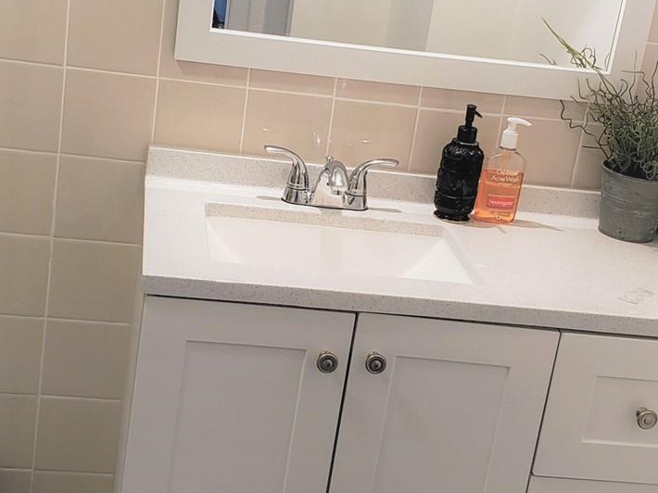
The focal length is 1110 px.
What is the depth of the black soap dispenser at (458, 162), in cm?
191.1
